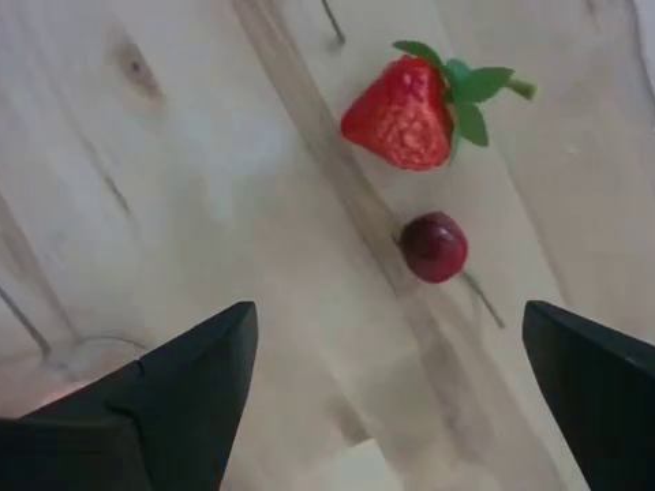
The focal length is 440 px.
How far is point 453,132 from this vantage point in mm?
122

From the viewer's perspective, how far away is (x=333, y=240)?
154mm

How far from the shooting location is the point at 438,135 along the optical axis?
0.12 m

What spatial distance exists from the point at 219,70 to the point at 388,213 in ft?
0.23

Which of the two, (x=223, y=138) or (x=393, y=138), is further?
(x=223, y=138)

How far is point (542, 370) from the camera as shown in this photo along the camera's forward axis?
0.316 ft

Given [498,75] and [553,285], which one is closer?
[498,75]

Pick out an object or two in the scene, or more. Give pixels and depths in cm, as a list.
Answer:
- dark red cherry (434,246): 13.5 cm
- small red toy strawberry (407,112): 11.9 cm

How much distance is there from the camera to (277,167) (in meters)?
0.15

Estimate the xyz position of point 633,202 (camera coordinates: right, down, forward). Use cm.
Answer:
(10.8, -1.5, 14.8)

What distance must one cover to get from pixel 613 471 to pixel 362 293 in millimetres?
94

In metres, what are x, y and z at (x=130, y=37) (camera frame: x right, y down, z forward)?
(-0.061, -0.064, 0.141)

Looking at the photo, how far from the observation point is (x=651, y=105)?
0.14m

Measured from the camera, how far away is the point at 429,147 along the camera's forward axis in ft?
0.40

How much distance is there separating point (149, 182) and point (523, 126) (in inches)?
4.94

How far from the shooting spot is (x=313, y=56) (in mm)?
140

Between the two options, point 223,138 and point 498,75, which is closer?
point 498,75

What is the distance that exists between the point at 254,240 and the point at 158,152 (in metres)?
0.04
